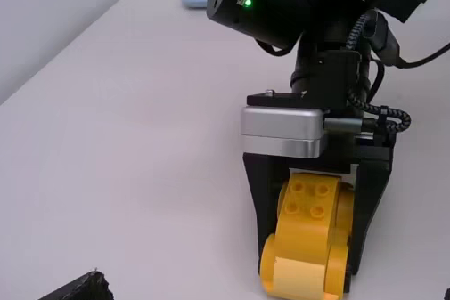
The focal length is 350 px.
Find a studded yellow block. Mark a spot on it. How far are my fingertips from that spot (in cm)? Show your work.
Where the fingertips would meet: pixel (276, 293), depth ≈ 9.5 cm
Studded yellow block: pixel (304, 257), depth ≈ 21.8 cm
Ahead = object depth - fingertip depth = 21.8 - 9.5 = 12.3 cm
Right of the fingertips ≈ 1.8 cm
Down from the fingertips ≈ 2.2 cm
Straight-line distance = sqrt(ahead^2 + right^2 + down^2) = sqrt(12.3^2 + 1.8^2 + 2.2^2) = 12.6 cm
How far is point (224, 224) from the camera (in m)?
0.287
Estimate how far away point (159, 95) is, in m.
0.415
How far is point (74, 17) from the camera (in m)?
0.574
